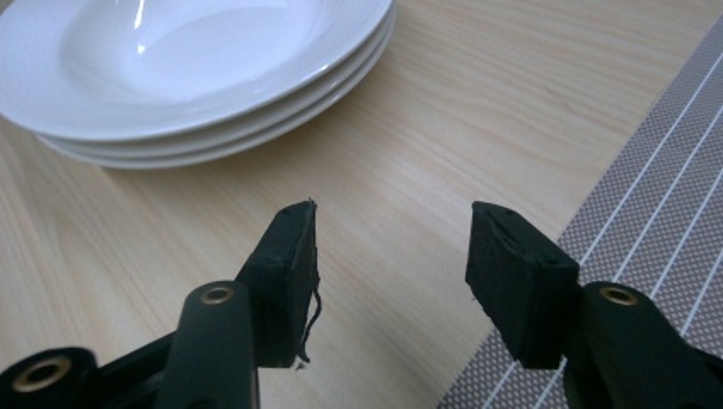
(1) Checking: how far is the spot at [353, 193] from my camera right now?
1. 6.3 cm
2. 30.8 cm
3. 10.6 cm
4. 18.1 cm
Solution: 4
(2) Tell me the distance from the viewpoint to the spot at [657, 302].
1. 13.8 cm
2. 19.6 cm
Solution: 1
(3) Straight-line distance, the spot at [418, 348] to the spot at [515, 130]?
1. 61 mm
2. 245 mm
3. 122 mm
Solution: 3
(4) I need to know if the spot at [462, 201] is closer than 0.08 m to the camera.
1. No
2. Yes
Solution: 1
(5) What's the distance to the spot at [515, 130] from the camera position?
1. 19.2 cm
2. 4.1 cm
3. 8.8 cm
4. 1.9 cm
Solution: 1
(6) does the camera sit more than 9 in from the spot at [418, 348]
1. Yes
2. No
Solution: 2
